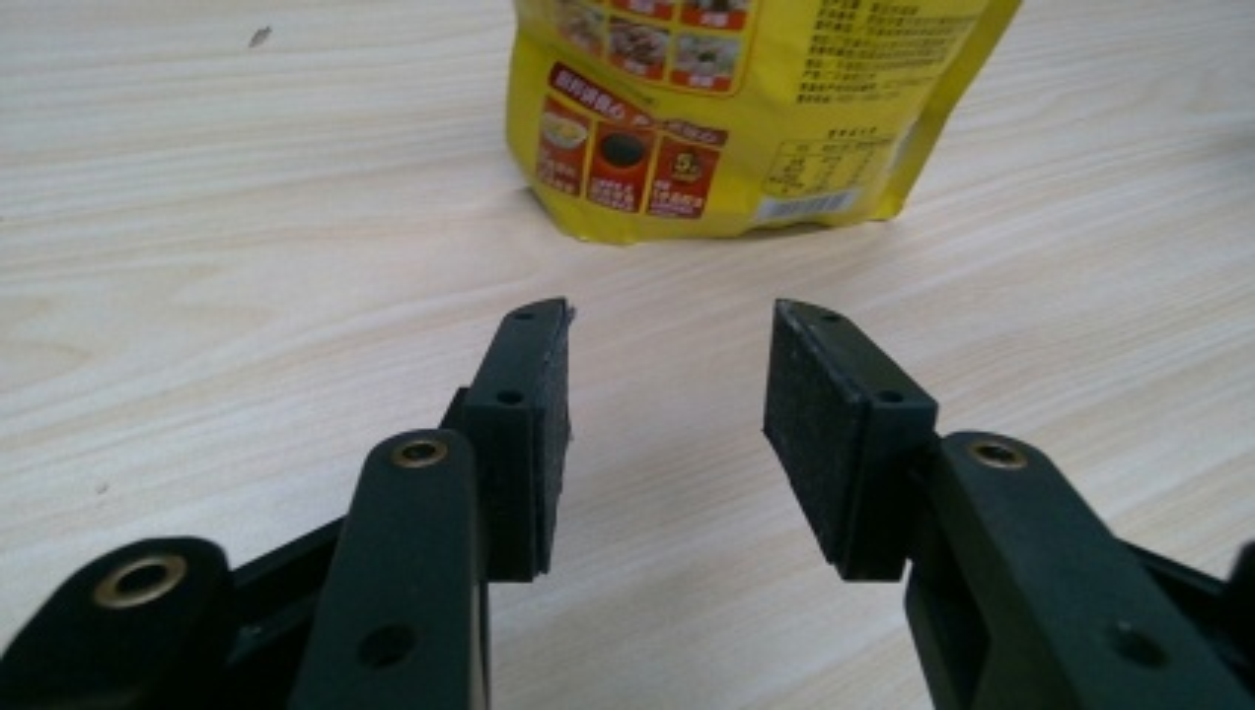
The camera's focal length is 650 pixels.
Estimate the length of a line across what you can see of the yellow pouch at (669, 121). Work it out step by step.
True span ≈ 12.7 cm
Edge pixels: (507, 121), (945, 121)
Span in the image = 945 − 507 = 438 px
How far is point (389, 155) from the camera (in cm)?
21.4
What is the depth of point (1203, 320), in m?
0.215
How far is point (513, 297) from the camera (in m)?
0.185
